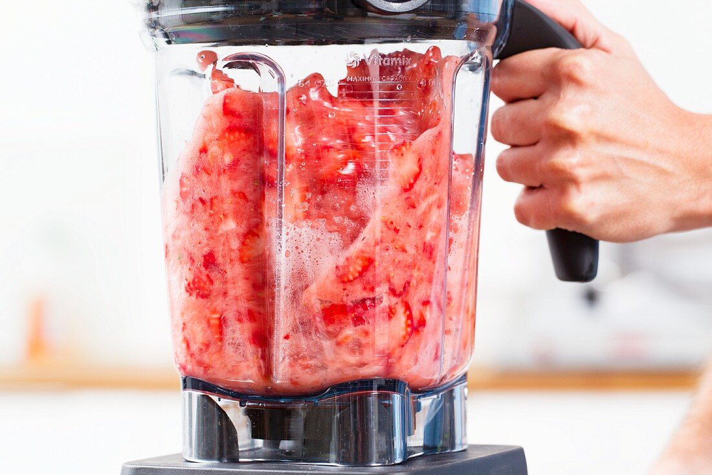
Ignore everything else; how wide is the strawberry purée? Measure in inches. Return JSON. -> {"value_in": 7.1}
How wide does the hand have to open to take the strawberry piece at 406,165? Measure in inches. Return JSON. -> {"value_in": 0.6}
Using depth, how far is the 'vitamix' logo text at 376,60 from the strawberry purée at 330,238? Measure in inches. Return JSON. -> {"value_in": 3.7}
Please tell me the depth of the strawberry piece at 406,165 as seen from the camera. Measure in inches. Return JSON. -> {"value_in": 25.5}
